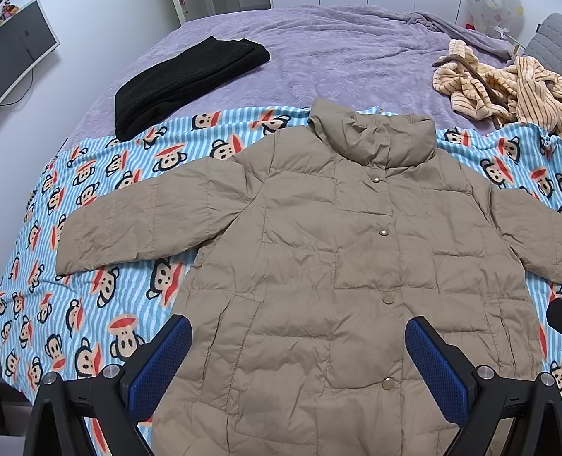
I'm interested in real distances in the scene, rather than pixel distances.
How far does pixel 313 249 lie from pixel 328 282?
0.05 metres

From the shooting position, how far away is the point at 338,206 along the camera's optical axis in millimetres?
370

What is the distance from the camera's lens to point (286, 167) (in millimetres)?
399

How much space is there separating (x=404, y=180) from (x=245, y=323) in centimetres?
33.8

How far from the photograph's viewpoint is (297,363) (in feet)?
0.84

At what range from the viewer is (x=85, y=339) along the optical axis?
0.32 meters

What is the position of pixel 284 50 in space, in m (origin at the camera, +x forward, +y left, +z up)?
(0.657, -0.002, 0.555)

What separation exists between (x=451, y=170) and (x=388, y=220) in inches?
6.85

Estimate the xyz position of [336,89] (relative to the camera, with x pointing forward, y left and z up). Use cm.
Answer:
(55.3, -13.1, 34.5)

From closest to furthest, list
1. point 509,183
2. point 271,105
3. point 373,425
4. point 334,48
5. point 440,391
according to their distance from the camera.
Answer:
1. point 440,391
2. point 373,425
3. point 509,183
4. point 271,105
5. point 334,48

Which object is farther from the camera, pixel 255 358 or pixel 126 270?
pixel 126 270

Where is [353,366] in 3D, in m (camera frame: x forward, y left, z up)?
(0.240, -0.078, -0.151)

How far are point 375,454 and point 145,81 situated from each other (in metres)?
0.96

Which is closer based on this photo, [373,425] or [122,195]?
[373,425]

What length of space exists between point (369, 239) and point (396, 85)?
0.50 m

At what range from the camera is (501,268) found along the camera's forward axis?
0.28 metres

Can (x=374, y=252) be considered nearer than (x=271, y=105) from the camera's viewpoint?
Yes

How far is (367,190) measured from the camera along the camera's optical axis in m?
0.38

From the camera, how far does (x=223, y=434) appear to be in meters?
0.22

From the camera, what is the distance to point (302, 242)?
1.119 feet

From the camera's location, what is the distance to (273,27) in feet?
2.68

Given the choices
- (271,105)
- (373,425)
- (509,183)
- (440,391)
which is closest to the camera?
(440,391)

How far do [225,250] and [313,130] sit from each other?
0.852 ft
